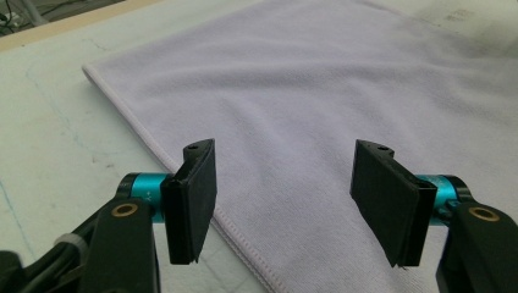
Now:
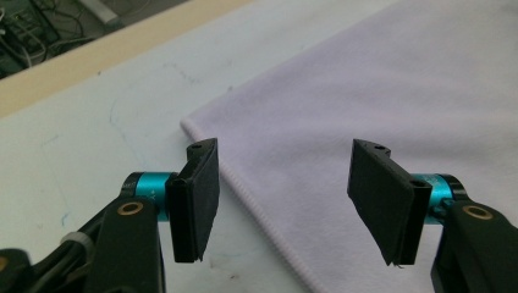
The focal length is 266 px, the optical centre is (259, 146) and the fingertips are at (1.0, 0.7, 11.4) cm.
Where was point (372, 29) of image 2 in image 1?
[253, 13]
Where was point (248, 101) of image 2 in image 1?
[142, 56]
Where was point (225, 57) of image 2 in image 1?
[134, 33]
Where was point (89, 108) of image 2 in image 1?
[9, 67]
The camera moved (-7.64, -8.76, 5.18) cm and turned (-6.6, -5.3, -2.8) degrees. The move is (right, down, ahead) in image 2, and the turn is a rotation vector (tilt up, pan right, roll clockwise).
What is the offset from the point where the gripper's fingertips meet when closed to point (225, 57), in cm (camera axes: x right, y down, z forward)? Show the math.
Same point in image 1: (134, 33)
Lens distortion: small
Without the rotation = (134, 33) rotated by (6.6, 5.3, 2.8) degrees = (163, -6)
Shift in y = -6 - 57 = -63 px
Pixels from centre = -6 - 146 = -152 px
Depth = (focal length · move down - pixels from centre · move ahead) / shift = (266 · (-8.76) - (-152) · 5.18) / (-63) = (-2330.16 - (-787.36)) / (-63) = -1542.8 / (-63) = 24.5 cm
Right of the camera = (x - centre x) · depth / focal length = (225 - 259) · 24.5 / 266 = -3.1 cm
Down from the camera = (y - centre y) · depth / focal length = (57 - 146) · 24.5 / 266 = -8.2 cm
Offset = (right, down, depth) - fingertips = (-3.1, -8.2, 24.5) - (1.0, 0.7, 11.4) = (-4.1, -8.9, 13.1) cm
If I closed now, would that point be between the fingertips? no
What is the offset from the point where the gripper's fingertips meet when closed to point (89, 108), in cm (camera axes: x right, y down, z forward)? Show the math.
Same point in image 1: (9, 67)
Lens distortion: small
Without the rotation = (9, 67) rotated by (6.6, 5.3, 2.8) degrees = (47, 29)
Shift in y = 29 - 108 = -79 px
Pixels from centre = 29 - 146 = -117 px
Depth = (focal length · move down - pixels from centre · move ahead) / shift = (266 · (-8.76) - (-117) · 5.18) / (-79) = (-2330.16 - (-606.06)) / (-79) = -1724.1 / (-79) = 21.8 cm
Right of the camera = (x - centre x) · depth / focal length = (89 - 259) · 21.8 / 266 = -13.9 cm
Down from the camera = (y - centre y) · depth / focal length = (108 - 146) · 21.8 / 266 = -3.1 cm
Offset = (right, down, depth) - fingertips = (-13.9, -3.1, 21.8) - (1.0, 0.7, 11.4) = (-14.9, -3.8, 10.4) cm
If I closed now, would that point be between the fingertips? no
